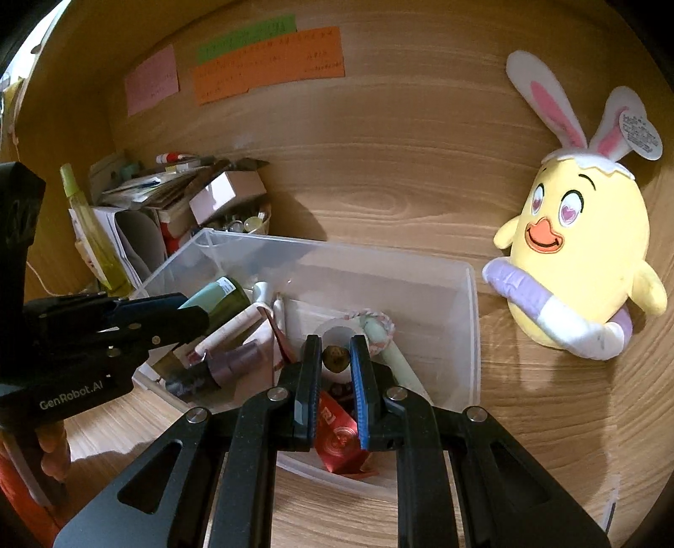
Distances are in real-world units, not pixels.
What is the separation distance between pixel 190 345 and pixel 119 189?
266mm

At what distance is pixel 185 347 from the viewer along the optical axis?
20.6 centimetres

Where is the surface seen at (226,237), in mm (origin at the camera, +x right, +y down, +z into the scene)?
(-105, -43, 241)

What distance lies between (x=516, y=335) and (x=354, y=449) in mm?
199

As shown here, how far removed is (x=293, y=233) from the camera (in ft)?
1.180

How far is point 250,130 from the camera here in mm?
280

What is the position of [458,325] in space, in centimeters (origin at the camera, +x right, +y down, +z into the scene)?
(9.1, 3.2, 16.9)

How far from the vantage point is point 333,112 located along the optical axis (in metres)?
0.244

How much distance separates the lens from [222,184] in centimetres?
26.2

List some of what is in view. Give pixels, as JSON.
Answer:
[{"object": "white ring", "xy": [337, 332]}]

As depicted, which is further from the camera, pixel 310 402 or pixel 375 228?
pixel 375 228

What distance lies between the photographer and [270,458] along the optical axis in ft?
0.184

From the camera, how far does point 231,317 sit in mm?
225

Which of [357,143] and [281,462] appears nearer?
[281,462]

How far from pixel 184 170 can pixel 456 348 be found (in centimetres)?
34.3

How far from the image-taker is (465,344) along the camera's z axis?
13.9 cm

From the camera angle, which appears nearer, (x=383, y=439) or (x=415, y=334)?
(x=383, y=439)

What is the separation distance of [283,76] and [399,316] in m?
0.290
